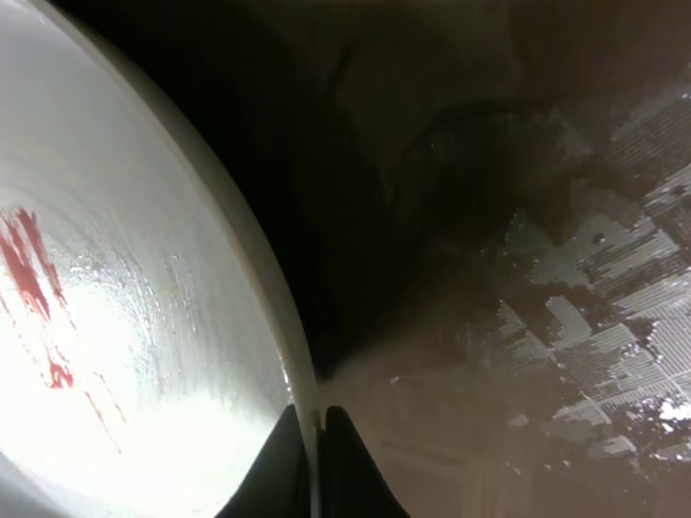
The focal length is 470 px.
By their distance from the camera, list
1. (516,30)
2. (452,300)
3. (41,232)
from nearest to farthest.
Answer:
1. (516,30)
2. (452,300)
3. (41,232)

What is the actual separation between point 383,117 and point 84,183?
0.067 m

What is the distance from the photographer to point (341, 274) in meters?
0.093

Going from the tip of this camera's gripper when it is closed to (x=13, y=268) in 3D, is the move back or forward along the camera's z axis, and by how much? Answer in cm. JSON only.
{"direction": "forward", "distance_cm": 2.2}

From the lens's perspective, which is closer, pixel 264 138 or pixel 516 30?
pixel 516 30

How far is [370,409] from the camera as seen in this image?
0.106m

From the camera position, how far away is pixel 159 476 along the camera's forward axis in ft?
0.419

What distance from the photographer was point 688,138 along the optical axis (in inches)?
2.50

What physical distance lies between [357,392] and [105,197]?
2.75 inches

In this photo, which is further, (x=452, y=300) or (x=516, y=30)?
(x=452, y=300)

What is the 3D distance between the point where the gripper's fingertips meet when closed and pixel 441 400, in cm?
2.7

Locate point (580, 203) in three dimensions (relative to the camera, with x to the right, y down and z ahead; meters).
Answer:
(0.035, -0.008, 0.072)

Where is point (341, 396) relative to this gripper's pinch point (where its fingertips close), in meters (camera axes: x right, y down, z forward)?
(0.006, -0.003, 0.013)

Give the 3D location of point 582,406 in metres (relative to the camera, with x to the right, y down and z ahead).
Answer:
(0.042, 0.026, 0.086)

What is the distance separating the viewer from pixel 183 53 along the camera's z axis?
0.280 ft

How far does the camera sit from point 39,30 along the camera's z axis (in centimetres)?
8.8

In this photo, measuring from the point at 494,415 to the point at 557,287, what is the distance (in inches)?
1.22

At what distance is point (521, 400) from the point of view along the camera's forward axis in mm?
90

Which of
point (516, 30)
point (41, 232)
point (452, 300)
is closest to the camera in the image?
point (516, 30)

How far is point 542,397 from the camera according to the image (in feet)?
0.290

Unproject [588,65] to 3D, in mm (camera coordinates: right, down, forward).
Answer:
(32, -26, 64)

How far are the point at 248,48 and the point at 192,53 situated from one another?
12 mm

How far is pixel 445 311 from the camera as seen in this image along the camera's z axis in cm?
8.8

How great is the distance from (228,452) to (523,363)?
0.237 feet

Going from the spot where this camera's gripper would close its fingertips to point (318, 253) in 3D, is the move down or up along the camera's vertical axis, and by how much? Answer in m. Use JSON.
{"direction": "up", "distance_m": 0.035}

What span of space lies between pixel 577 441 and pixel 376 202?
0.058m

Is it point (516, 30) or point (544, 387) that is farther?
point (544, 387)
